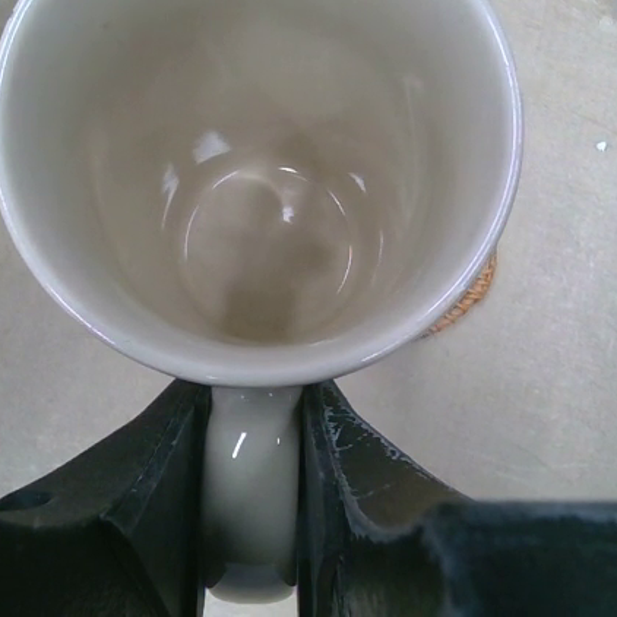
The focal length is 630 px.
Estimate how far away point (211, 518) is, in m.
0.116
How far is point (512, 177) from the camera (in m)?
0.103
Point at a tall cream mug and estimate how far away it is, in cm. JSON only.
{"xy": [253, 133], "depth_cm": 16.1}
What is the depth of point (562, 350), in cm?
29.6
